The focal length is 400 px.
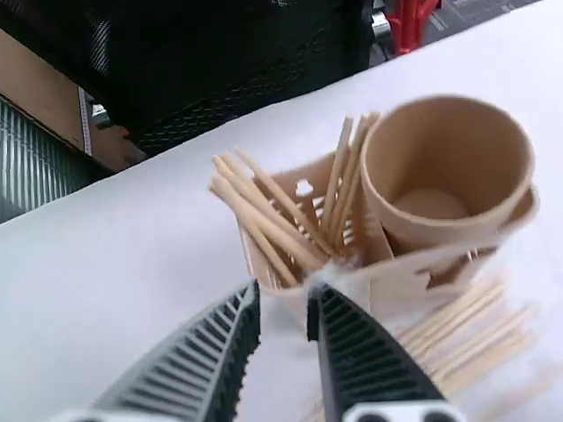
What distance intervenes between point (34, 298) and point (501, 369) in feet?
1.37

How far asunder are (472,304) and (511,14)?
1.021 feet

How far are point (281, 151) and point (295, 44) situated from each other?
0.28 m

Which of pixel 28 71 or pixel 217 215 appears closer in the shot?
pixel 217 215

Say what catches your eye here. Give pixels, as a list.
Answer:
- cups [447,168]

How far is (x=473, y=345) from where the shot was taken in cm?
30.2

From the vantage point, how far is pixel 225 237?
0.38 m

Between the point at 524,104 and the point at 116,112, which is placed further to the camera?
the point at 116,112

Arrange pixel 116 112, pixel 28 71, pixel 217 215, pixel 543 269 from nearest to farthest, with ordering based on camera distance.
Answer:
pixel 543 269 → pixel 217 215 → pixel 116 112 → pixel 28 71

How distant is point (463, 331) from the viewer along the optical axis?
30.7cm

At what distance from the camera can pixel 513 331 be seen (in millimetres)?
301

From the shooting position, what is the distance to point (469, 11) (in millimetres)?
1394

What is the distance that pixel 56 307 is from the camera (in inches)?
15.31

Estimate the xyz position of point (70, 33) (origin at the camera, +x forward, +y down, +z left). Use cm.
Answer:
(47.8, -21.0, 24.9)

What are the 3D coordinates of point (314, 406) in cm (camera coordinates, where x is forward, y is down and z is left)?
(30.8, 14.9, -2.5)

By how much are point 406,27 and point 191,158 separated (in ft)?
3.87

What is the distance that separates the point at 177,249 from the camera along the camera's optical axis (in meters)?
0.39

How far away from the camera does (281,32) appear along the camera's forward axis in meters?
0.58
